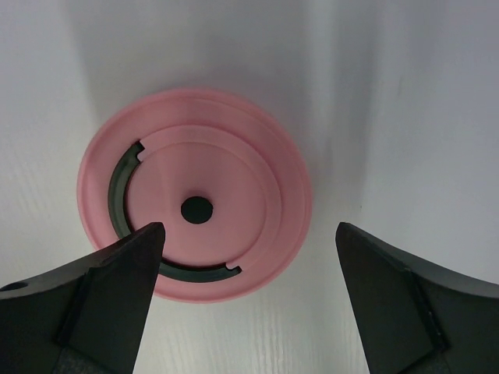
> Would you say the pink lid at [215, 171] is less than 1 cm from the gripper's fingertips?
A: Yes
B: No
B
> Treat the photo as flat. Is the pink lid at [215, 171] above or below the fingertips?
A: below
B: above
B
